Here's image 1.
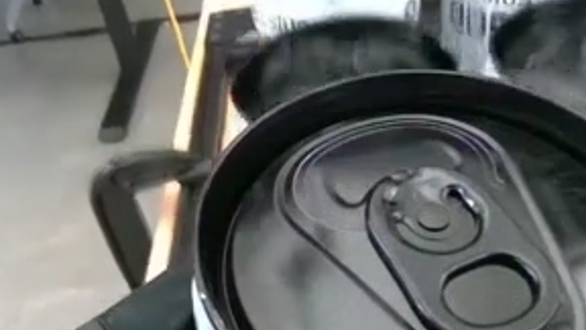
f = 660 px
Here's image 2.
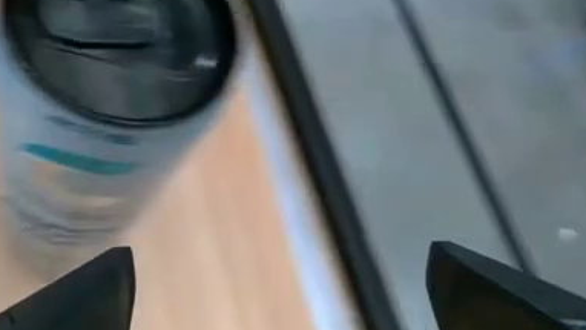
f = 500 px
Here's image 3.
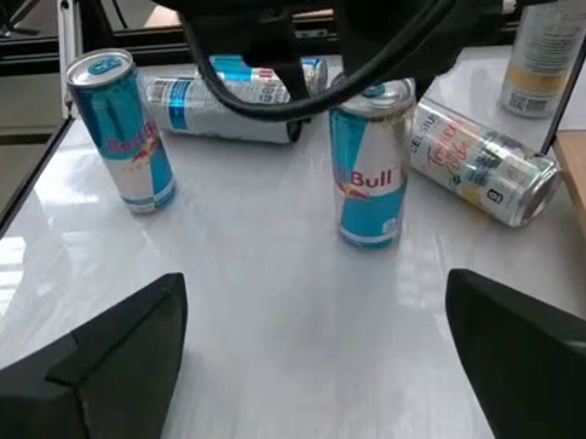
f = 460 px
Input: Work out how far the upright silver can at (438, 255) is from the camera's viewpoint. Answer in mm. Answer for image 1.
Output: 77
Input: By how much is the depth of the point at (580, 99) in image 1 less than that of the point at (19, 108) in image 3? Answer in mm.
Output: 1983
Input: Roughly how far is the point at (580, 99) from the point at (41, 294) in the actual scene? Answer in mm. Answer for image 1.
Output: 1590
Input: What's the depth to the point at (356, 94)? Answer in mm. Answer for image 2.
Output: 1643
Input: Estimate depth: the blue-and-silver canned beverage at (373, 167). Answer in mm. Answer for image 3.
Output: 296
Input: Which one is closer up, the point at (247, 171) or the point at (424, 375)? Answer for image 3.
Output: point at (424, 375)
